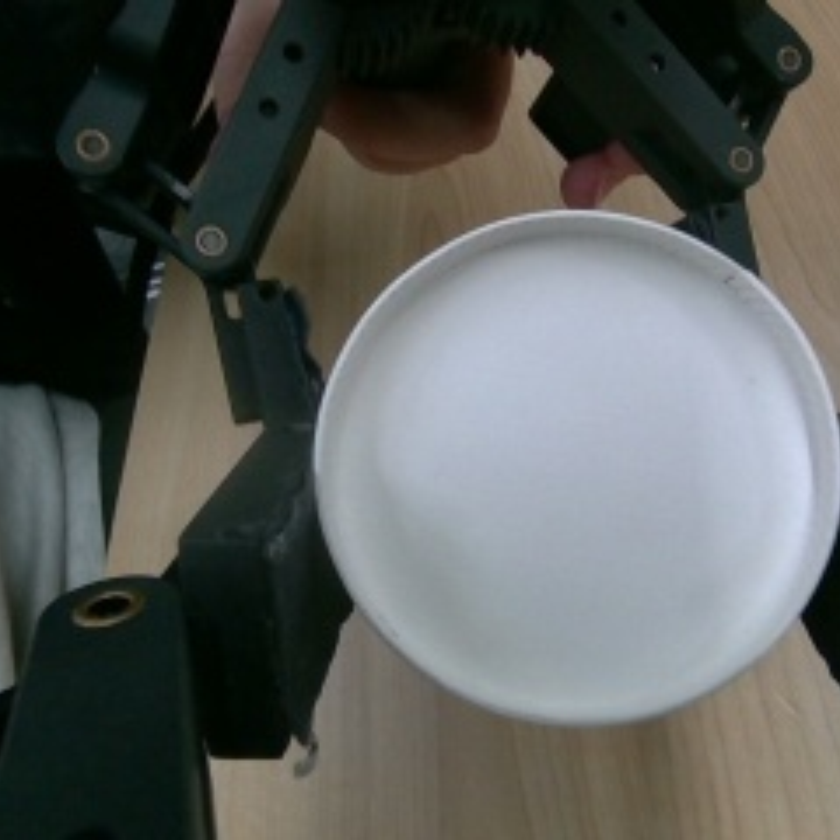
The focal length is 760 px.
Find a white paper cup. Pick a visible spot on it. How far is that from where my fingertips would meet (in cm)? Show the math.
Where the fingertips would meet: at (562, 463), depth ≈ 11.2 cm
White paper cup: at (579, 463), depth ≈ 8.0 cm
Ahead = object depth - fingertip depth = 8.0 - 11.2 = -3.2 cm
Right of the fingertips ≈ -0.1 cm
Down from the fingertips ≈ -0.2 cm
Total distance = √(ahead² + right² + down²) = √((-3.2)² + (-0.1)² + (-0.2)²) = 3.2 cm
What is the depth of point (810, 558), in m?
0.076
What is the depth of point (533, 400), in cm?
8.1
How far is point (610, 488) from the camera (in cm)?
7.9
